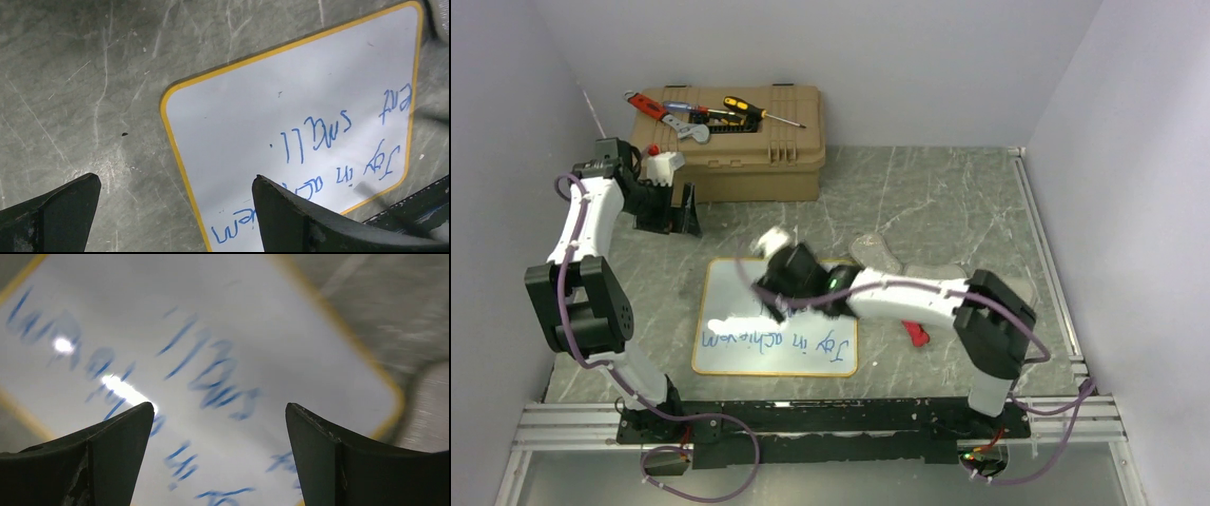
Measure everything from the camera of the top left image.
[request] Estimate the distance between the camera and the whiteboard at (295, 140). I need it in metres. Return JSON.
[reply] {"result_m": 0.34}
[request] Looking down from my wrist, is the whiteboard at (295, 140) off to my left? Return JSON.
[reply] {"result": false}
